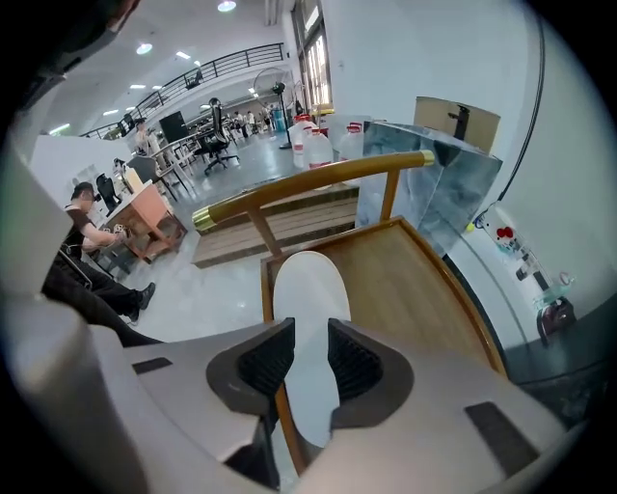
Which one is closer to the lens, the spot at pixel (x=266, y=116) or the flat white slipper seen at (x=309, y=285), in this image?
The flat white slipper seen at (x=309, y=285)
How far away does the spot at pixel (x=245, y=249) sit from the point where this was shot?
111.8 centimetres
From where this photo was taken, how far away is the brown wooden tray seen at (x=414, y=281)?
20.3 centimetres
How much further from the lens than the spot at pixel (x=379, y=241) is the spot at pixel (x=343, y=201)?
112.5 centimetres
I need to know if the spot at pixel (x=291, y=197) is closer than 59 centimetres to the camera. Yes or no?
No
